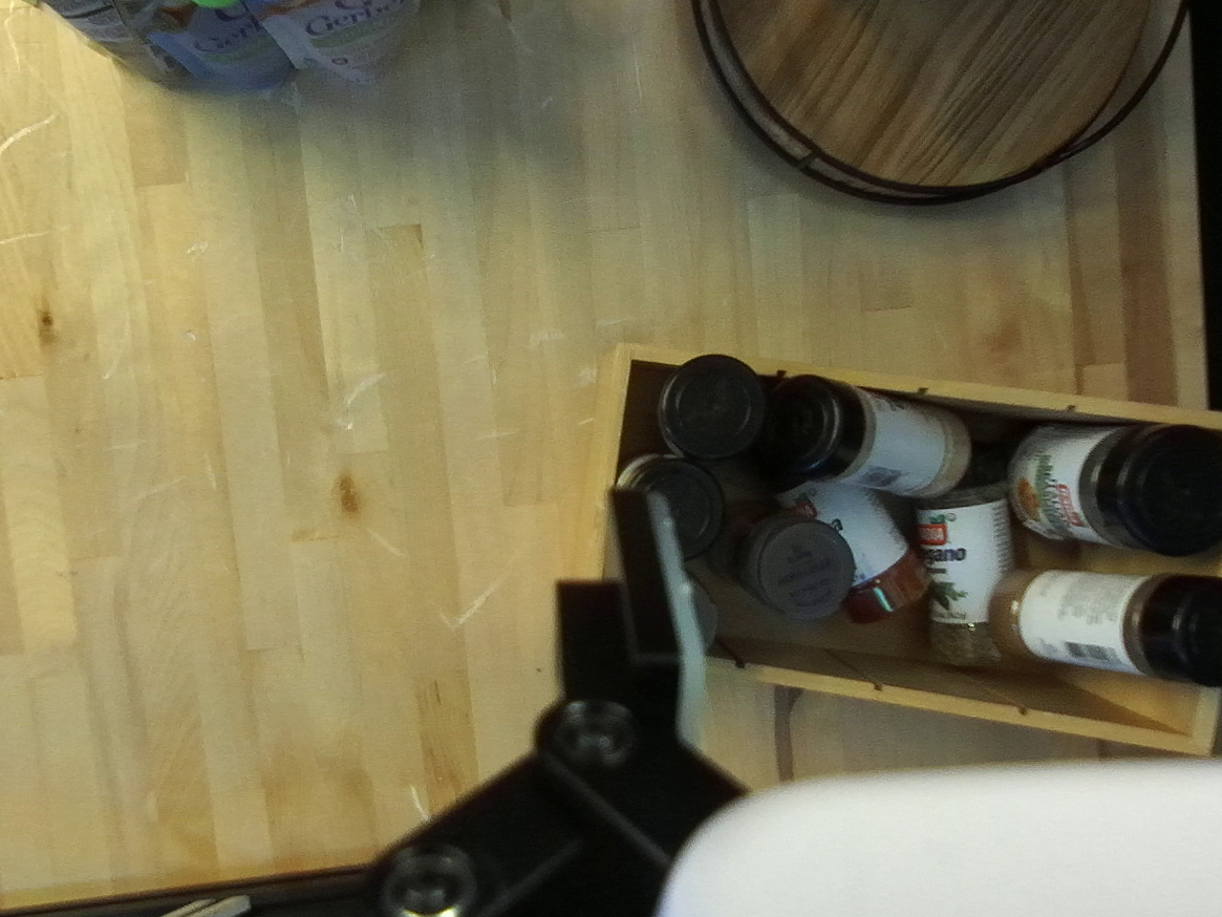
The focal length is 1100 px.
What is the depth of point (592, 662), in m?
0.14
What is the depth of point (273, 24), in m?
0.47
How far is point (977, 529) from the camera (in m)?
0.53
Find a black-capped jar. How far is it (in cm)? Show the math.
Location: (1118, 485)
Edge pixels: (1127, 425), (1127, 548)
Apparent span = 548 - 425 = 123 px
True span: about 5.2 cm
Distance from the camera = focal length * true span / apparent span = 1100 * 5.2 / 123 = 46.5 cm
